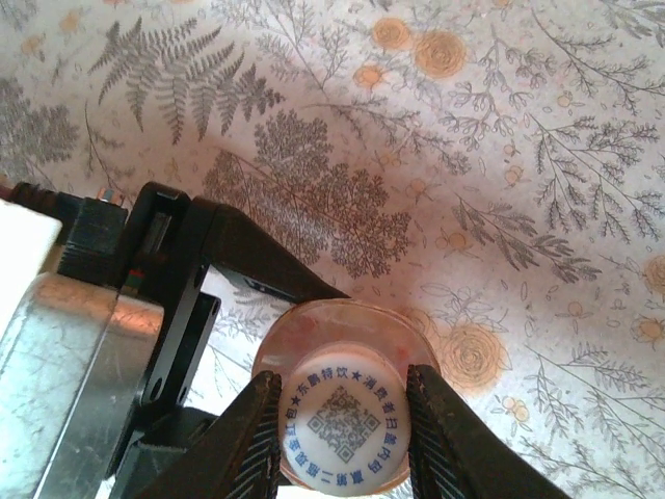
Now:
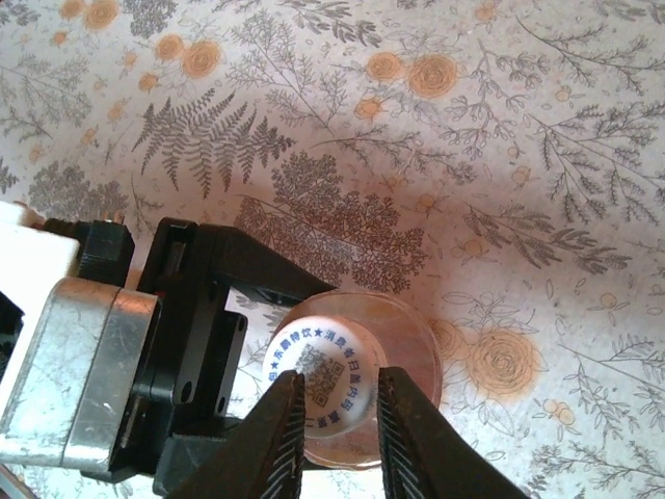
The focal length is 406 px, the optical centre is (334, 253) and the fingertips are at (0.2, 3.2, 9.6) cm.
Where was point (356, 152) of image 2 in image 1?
[351, 122]
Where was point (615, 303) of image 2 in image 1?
[581, 312]
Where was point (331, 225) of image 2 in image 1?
[315, 196]
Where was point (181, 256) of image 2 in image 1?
[165, 231]
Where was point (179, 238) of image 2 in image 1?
[164, 209]
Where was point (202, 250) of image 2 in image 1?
[194, 230]
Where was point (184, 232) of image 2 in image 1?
[173, 203]
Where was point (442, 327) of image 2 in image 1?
[417, 317]
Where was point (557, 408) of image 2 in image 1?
[514, 405]
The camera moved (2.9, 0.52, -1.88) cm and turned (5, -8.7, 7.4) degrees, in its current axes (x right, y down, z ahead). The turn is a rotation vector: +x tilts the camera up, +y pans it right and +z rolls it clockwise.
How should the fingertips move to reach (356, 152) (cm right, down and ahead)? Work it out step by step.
Match in image 1: (351, 122)
Lens distortion: small
Corrected for the turn = (351, 122) rotated by (-5, 8.7, -7.4) degrees = (398, 153)
Parallax in x = 398 - 356 = 42 px
Pixels from centre = 398 - 334 = 64 px
Depth = (focal length · move right - pixels from centre · move ahead) / parallax = (406 · 2.9 - 64 · (-1.88)) / 42 = (1177.4 - (-120.32)) / 42 = 1297.72 / 42 = 30.9 cm
Right of the camera = (x - centre x) · depth / focal length = (356 - 334) · 30.9 / 406 = 1.7 cm
Down from the camera = (y - centre y) · depth / focal length = (152 - 253) · 30.9 / 406 = -7.7 cm
Offset = (right, down, depth) - fingertips = (1.7, -7.7, 30.9) - (0.2, 3.2, 9.6) = (1.5, -10.9, 21.3) cm
Between the fingers? no
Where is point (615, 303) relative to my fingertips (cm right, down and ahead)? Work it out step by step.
Match in image 1: (581, 312)
Lens distortion: small
Corrected for the turn = (581, 312) rotated by (-5, 8.7, -7.4) degrees = (688, 317)
Parallax in x = 688 - 615 = 73 px
Pixels from centre = 688 - 334 = 354 px
Depth = (focal length · move right - pixels from centre · move ahead) / parallax = (406 · 2.9 - 354 · (-1.88)) / 73 = (1177.4 - (-665.52)) / 73 = 1842.92 / 73 = 25.2 cm
Right of the camera ≈ 17.7 cm
Down from the camera ≈ 3.1 cm
Offset = (right, down, depth) - fingertips = (17.7, 3.1, 25.2) - (0.2, 3.2, 9.6) = (17.5, -0.1, 15.6) cm
Between the fingers? no
